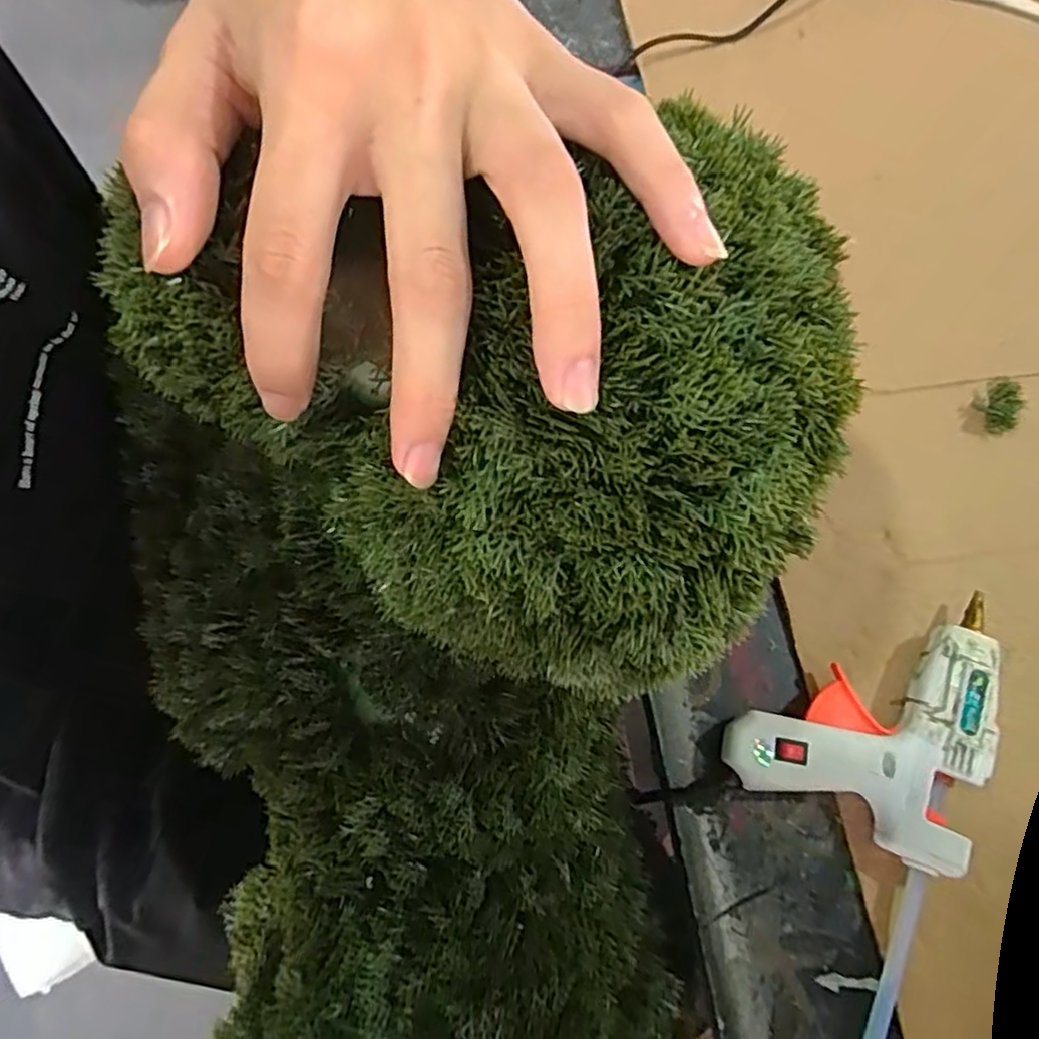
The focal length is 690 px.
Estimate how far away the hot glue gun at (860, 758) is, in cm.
34.3
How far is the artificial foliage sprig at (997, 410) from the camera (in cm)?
39.8
